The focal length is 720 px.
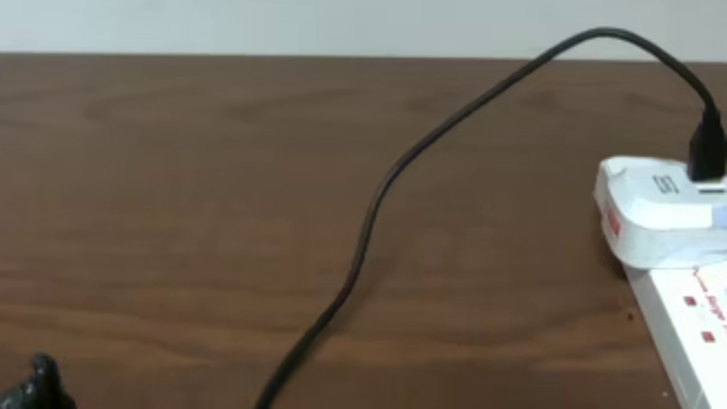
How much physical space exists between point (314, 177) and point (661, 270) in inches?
8.57

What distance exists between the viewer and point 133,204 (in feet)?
1.439

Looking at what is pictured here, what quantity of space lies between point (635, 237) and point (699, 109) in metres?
0.254

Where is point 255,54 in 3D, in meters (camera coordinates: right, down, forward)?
(-0.092, -0.130, 0.621)

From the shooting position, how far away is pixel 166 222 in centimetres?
42.2

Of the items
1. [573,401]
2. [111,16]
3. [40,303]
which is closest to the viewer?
[573,401]

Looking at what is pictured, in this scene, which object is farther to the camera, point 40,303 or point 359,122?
point 359,122

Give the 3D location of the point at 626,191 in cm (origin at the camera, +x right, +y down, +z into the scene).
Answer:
(12.5, -0.6, 33.2)

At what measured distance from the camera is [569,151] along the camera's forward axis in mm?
476

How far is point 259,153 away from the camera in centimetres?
48.3

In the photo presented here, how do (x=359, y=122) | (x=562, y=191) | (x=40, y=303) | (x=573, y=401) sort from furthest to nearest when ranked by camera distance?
(x=359, y=122) → (x=562, y=191) → (x=40, y=303) → (x=573, y=401)

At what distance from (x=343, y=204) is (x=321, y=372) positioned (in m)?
0.132

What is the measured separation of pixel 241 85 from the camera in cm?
57.3

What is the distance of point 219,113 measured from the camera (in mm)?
533

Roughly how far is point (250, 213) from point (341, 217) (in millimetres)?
53

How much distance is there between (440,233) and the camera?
0.405 m

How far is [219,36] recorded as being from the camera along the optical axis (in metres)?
0.613

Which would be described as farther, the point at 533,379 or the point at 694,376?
the point at 533,379

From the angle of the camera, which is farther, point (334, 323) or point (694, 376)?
point (334, 323)

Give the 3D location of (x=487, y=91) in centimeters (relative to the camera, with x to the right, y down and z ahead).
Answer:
(9.6, -8.7, 54.7)

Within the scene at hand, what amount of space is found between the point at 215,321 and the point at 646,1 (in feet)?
1.438

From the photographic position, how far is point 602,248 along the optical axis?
15.28 inches

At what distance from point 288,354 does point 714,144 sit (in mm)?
220
